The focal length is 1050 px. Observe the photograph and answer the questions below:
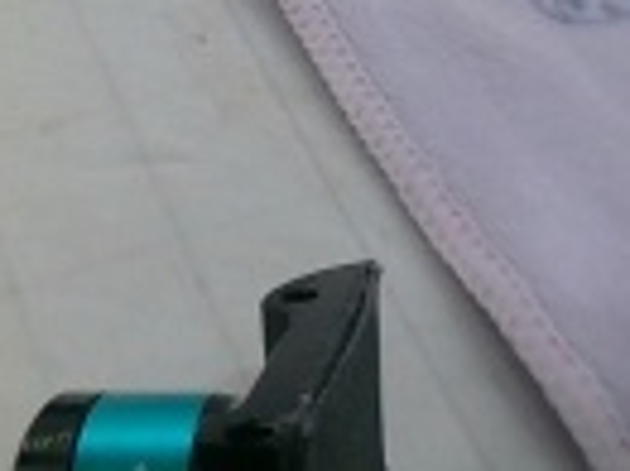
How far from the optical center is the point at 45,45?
15.2cm

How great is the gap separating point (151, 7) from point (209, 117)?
0.023 m

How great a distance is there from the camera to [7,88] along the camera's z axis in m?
0.147

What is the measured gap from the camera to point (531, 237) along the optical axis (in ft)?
0.405

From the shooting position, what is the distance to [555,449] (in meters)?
0.115

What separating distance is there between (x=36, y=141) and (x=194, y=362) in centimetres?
3.9

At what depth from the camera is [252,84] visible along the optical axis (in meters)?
0.149

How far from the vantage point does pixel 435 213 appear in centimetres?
13.5

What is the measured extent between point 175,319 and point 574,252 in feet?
0.156

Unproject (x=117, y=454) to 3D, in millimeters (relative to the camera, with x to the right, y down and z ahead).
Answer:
(-14, 16, 78)

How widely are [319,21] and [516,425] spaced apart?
0.229ft

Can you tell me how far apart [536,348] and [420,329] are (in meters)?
0.014

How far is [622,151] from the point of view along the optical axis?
0.140 m

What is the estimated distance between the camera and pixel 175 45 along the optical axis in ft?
0.503

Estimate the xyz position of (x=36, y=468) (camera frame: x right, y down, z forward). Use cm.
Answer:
(-2.0, 1.7, 7.9)

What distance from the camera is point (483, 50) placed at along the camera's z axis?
15.5 cm

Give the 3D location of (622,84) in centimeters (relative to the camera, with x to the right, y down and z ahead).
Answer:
(4.6, -2.3, 15.2)
